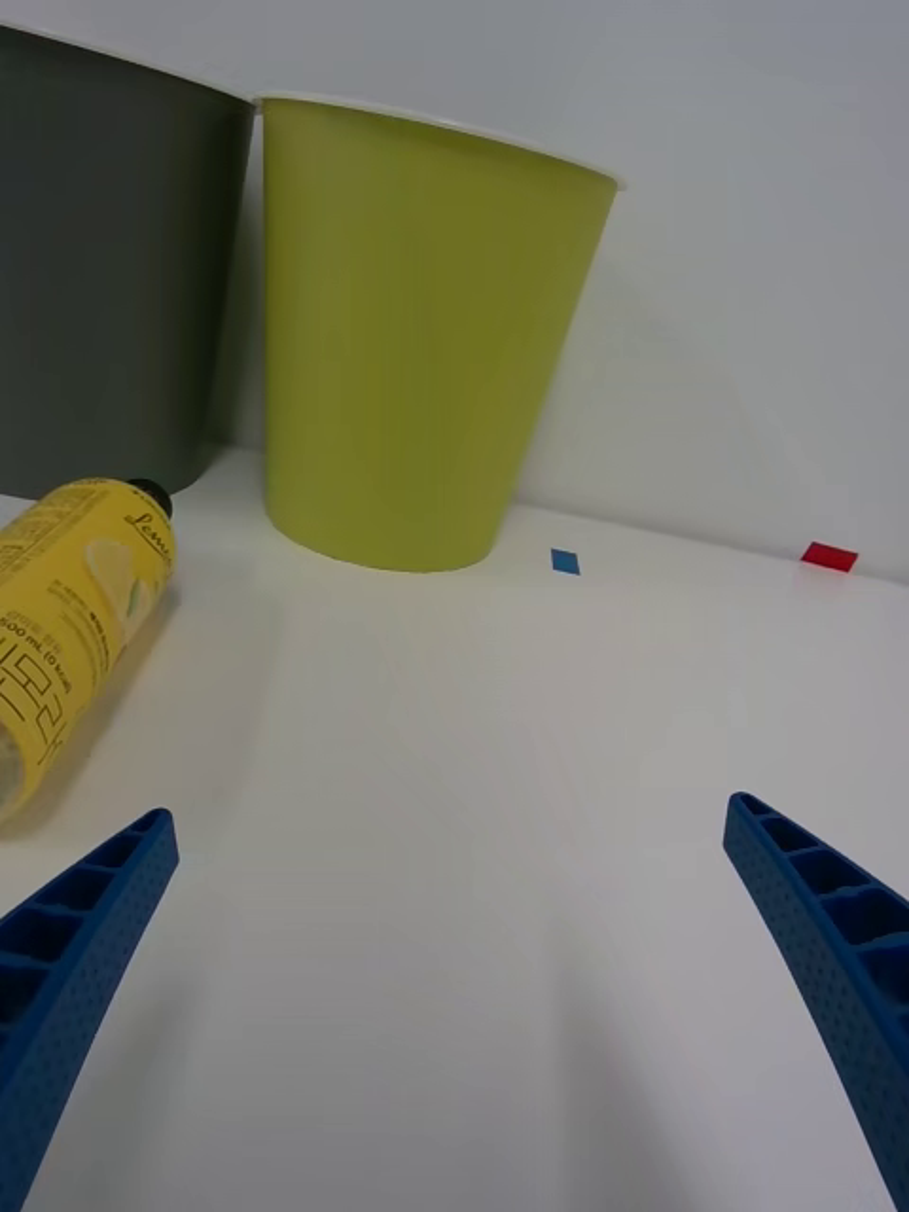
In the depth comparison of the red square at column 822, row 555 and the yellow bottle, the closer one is the yellow bottle.
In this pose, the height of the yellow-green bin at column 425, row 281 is 22.3 centimetres.
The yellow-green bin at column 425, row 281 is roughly 16.5 centimetres across.
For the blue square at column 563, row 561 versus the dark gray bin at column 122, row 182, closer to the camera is the dark gray bin.
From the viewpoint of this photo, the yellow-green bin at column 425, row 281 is 36.0 centimetres away.
